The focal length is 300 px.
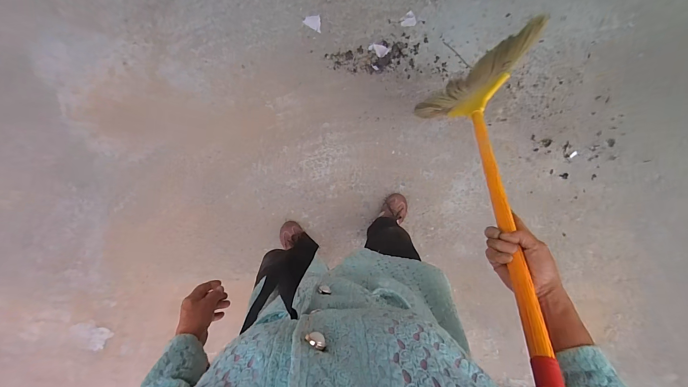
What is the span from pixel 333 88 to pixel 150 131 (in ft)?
2.290

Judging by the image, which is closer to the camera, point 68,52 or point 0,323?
point 68,52

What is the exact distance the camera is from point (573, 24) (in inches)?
42.28

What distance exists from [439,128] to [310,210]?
0.588 meters

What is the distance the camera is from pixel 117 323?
1.182 m

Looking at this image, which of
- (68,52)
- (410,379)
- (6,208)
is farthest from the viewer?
(6,208)

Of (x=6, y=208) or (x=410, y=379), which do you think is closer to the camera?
(x=410, y=379)

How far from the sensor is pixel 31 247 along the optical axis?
1099 mm

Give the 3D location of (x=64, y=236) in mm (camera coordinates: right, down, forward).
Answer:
(-1039, 160, 1096)

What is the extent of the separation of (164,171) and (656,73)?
188.7 centimetres

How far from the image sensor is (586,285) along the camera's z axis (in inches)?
48.36

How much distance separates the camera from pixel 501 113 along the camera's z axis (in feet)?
3.687

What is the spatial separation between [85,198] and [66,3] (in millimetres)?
675

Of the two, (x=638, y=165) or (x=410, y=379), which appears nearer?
(x=410, y=379)

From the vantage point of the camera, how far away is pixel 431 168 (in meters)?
1.151

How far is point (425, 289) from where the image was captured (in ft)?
1.779

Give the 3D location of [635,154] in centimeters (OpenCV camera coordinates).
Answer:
(114.0, -15.1, 115.5)

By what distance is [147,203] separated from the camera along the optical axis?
1129mm

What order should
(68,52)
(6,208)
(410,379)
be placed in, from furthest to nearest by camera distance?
(6,208)
(68,52)
(410,379)

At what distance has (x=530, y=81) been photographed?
1.108m

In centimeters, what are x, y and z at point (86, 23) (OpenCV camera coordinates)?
(-89.7, -59.2, 102.7)

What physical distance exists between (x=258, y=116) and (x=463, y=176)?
81.9 cm

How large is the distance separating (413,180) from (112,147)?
1.135m
